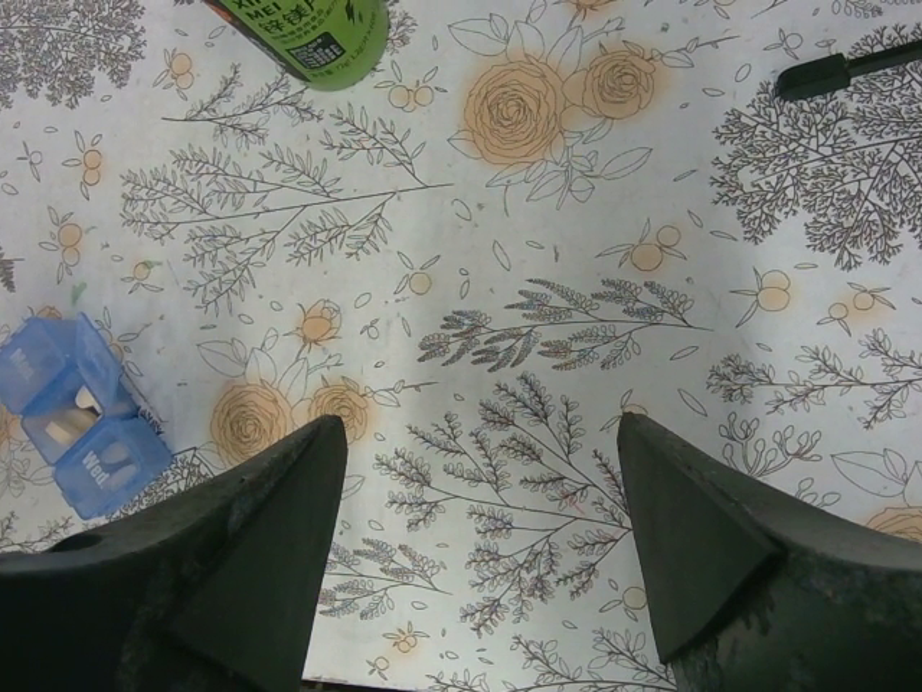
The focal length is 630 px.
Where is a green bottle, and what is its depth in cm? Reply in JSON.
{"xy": [323, 36], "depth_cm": 22.2}
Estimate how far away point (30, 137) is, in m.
0.29
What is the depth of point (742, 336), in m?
0.23
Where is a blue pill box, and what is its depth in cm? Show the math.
Position in the image: (56, 359)
Edges: (22, 324), (136, 495)
Apparent size = sqrt((136 - 22)**2 + (495 - 324)**2) = 206 px
Physical size ~ 8.9 cm
Distance = focal length * physical size / apparent size = 630 * 8.9 / 206 = 27.2 cm
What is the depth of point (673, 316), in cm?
23.4
